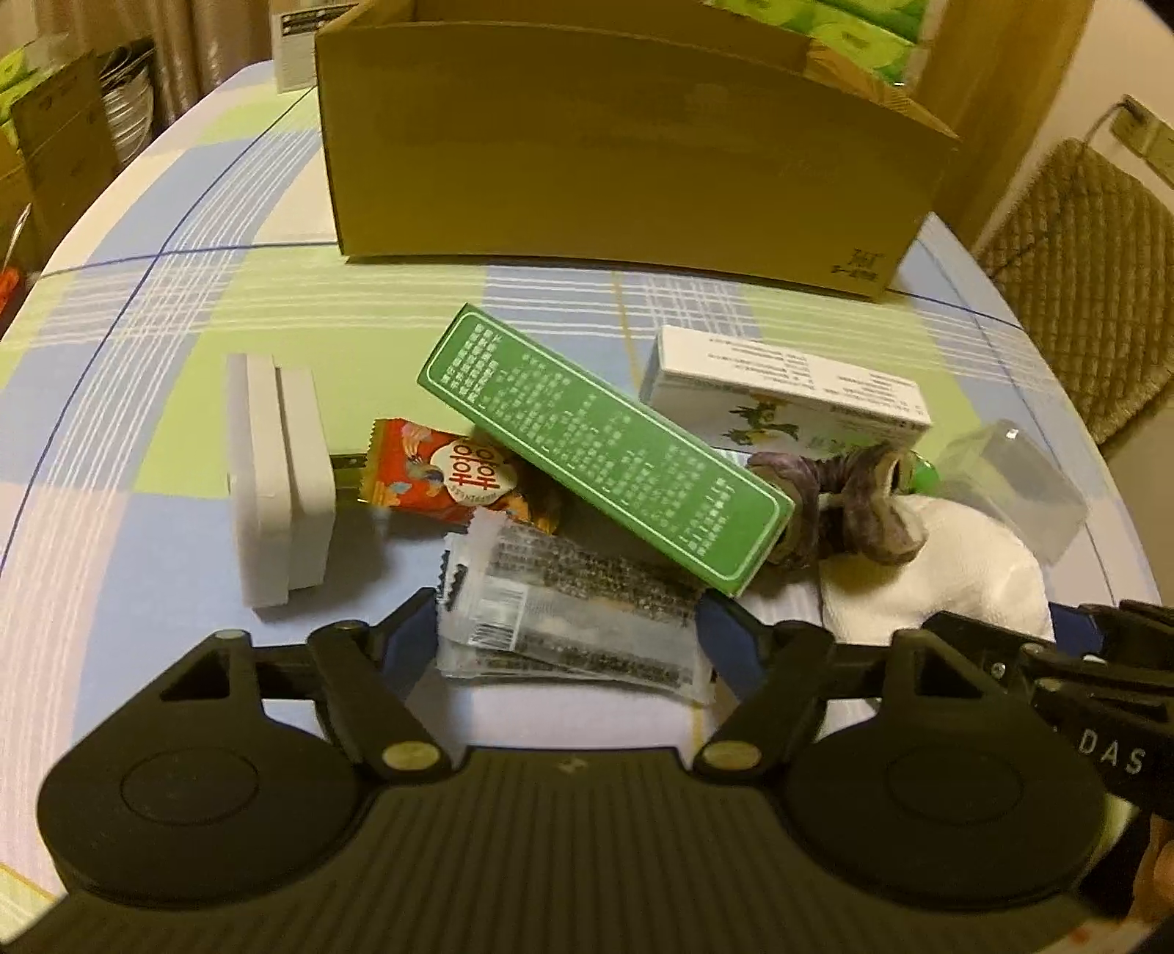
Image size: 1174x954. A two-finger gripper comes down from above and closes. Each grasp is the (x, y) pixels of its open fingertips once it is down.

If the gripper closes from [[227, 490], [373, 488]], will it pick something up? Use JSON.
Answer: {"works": true}

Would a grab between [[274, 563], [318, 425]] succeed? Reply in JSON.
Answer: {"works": false, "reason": "too_narrow"}

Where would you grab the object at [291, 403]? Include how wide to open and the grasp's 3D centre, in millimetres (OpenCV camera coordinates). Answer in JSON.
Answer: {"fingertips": [[218, 489], [384, 479]], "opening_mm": 56, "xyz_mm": [-82, 5, 149]}

